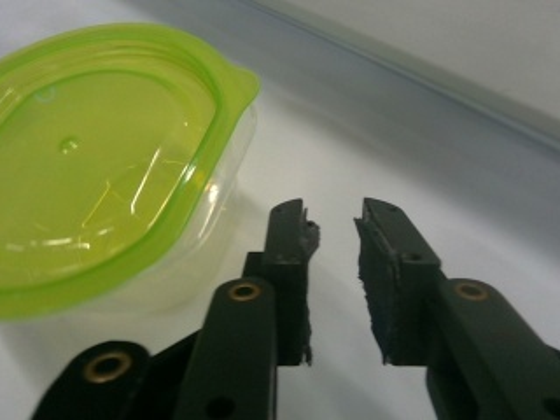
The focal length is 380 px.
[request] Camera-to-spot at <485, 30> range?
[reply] 17.0 centimetres.
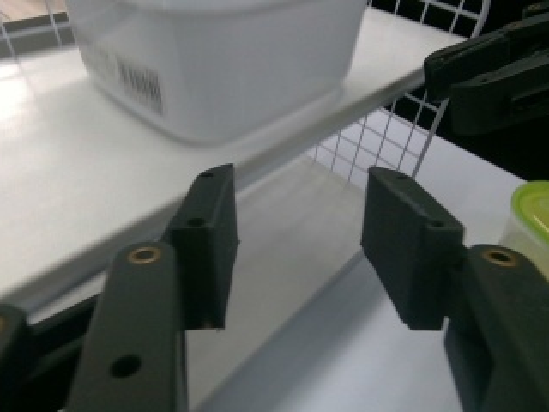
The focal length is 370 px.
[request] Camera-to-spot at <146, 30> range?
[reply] 13.1 centimetres.
